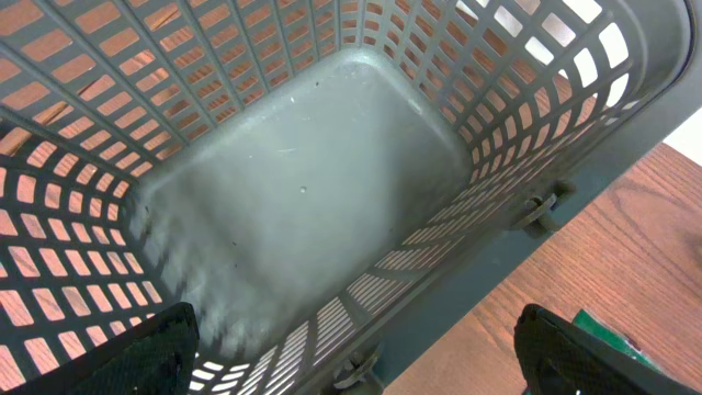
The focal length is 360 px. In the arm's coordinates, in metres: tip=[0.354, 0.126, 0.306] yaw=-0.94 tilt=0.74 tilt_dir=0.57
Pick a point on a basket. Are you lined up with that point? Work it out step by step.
Basket: pixel (267, 149)
Where the gripper would land if lowered vertically: (335, 308)
Gap right in the image ≈ -0.081 m
Gap up in the image ≈ 0.171 m
Image right, in the arm's axes = (cos(yaw), sin(yaw)) = (cos(-0.94), sin(-0.94)) = (0.590, -0.808)
Image up, in the arm's axes = (-sin(yaw), cos(yaw)) = (0.808, 0.590)
Move = gap right × image right + gap up × image up = -0.081 × (0.590, -0.808) + 0.171 × (0.808, 0.590) = (0.090, 0.166) m
Target = tip + move = (0.354, 0.126) + (0.090, 0.166) = (0.444, 0.292) m
Distance to move = √(0.090² + 0.166²) = 0.189 m
Lined up (within 0.02 m)? 0.189 ≥ 0.02, so no
